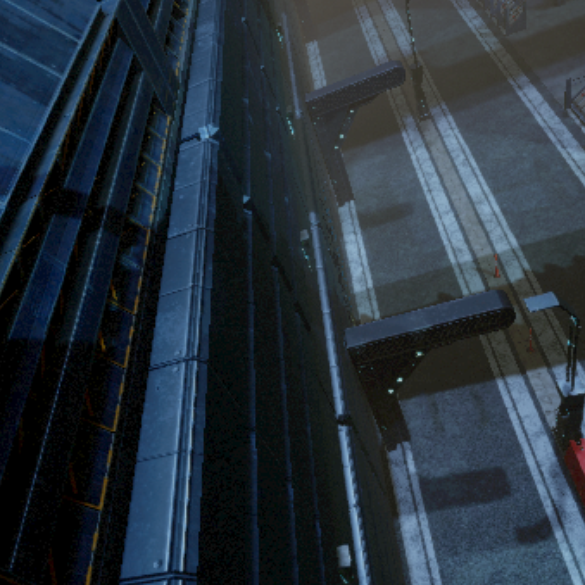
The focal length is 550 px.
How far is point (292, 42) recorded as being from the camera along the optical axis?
23.6 meters

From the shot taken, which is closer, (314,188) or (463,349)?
(314,188)

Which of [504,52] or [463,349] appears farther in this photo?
[504,52]

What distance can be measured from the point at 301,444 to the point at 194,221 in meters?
2.62

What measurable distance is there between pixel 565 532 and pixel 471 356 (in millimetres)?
5719

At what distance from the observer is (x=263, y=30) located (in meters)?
13.7

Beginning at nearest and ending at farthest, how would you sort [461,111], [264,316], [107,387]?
[107,387]
[264,316]
[461,111]

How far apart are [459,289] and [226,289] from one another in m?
15.8

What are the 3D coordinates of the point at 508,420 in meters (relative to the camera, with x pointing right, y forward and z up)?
(5.92, 15.46, -3.62)

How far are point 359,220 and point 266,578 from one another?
68.0ft

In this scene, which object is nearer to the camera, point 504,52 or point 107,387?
point 107,387

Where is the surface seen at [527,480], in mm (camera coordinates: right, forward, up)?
(5961, 14139, -4884)

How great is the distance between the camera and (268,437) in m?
4.75

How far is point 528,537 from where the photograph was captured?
13170 millimetres

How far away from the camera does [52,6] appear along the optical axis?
4790mm

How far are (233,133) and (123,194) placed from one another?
2913 mm

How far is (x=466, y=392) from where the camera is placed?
16457 mm

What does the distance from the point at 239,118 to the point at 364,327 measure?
21.4 ft

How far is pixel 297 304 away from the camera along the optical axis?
26.8ft

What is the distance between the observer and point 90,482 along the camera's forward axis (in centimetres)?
288

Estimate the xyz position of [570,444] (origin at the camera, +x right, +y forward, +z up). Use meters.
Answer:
(6.72, 13.64, -3.78)

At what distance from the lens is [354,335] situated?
41.9ft

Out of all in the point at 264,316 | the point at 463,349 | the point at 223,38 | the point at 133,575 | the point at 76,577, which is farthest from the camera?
the point at 463,349
